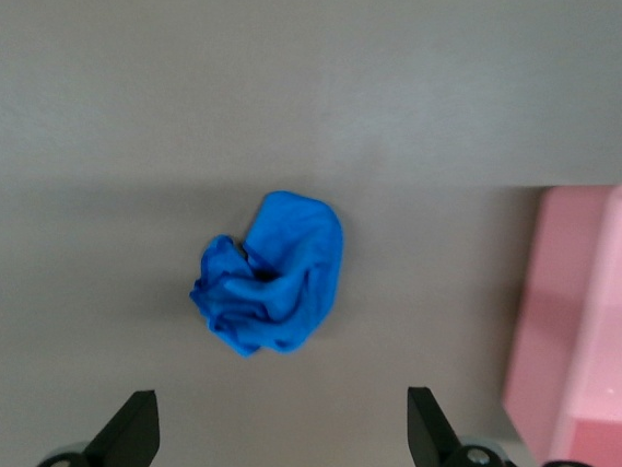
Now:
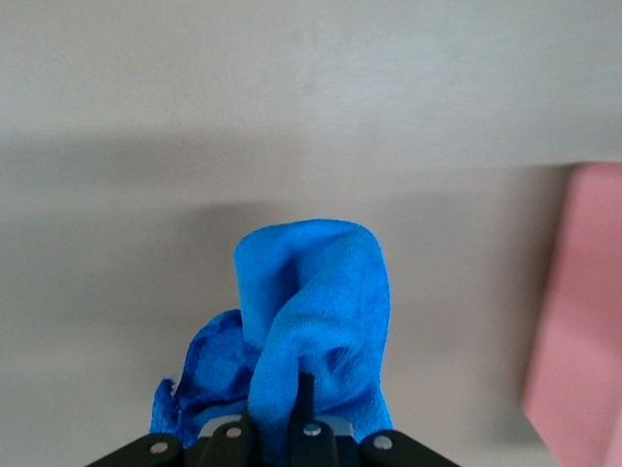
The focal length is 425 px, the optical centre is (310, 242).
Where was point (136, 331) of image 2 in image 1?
[176, 300]
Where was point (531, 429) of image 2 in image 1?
[511, 425]
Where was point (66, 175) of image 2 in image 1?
[138, 172]
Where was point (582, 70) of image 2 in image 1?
[547, 111]
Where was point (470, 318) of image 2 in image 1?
[454, 314]
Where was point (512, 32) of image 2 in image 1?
[488, 79]
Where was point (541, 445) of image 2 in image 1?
[520, 442]
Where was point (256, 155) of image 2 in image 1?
[282, 165]
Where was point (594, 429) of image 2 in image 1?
[550, 409]
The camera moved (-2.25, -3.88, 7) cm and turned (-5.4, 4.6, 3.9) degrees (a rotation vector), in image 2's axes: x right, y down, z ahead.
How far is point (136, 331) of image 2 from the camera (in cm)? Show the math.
Same point in image 1: (176, 300)
Lens distortion: small
Corrected for the turn = (176, 300) rotated by (5.4, -4.6, -3.9) degrees = (142, 271)
Disparity in y = 271 - 331 = -60 px
Pixels from centre = 271 - 242 = 29 px
Depth = (focal length * move down - pixels from centre * move ahead) / disparity = (425 * (-3.88) - 29 * 7) / (-60) = (-1649 - 203) / (-60) = -1852 / (-60) = 30.9 cm
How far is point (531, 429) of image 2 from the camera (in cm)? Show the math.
Same point in image 1: (511, 425)
Lens distortion: small
Corrected for the turn = (511, 425) rotated by (5.4, -4.6, -3.9) degrees = (475, 362)
Disparity in y = 362 - 429 = -67 px
Pixels from centre = 362 - 242 = 120 px
Depth = (focal length * move down - pixels from centre * move ahead) / disparity = (425 * (-3.88) - 120 * 7) / (-67) = (-1649 - 840) / (-67) = -2489 / (-67) = 37.1 cm
